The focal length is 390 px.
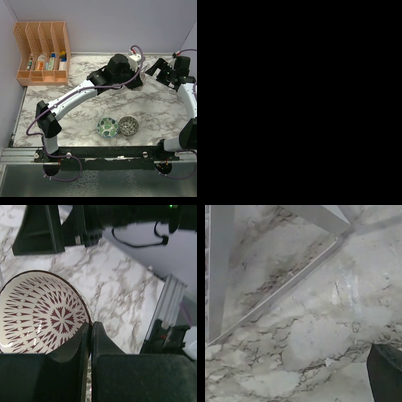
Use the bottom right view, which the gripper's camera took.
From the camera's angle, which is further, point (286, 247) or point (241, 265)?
point (241, 265)

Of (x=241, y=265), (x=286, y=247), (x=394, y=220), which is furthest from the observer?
(x=241, y=265)

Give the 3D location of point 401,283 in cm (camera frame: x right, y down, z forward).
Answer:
(7.9, -1.6, 32.1)

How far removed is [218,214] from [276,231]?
18.3cm

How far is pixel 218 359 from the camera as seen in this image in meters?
0.429

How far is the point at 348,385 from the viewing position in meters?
0.351

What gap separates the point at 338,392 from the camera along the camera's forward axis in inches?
14.05

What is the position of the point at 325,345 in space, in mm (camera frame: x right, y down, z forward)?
(20, 39, 360)

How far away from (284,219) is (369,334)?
13.6 centimetres

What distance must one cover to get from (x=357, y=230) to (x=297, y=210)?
0.113 metres

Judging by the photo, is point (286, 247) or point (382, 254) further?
point (286, 247)

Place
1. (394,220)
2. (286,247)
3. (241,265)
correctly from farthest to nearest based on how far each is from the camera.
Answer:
(241,265), (286,247), (394,220)

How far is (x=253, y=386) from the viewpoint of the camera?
406 mm

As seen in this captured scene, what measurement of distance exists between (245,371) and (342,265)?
0.518 ft

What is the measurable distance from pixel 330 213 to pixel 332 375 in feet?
0.516

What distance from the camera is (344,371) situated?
352 mm

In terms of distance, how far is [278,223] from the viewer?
1.232 feet

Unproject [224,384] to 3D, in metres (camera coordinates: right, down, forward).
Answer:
(-0.090, 0.092, 0.427)

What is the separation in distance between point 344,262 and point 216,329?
0.451ft

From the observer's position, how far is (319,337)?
1.189ft

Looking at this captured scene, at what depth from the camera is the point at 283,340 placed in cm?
38.3

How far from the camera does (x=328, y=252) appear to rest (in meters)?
0.344
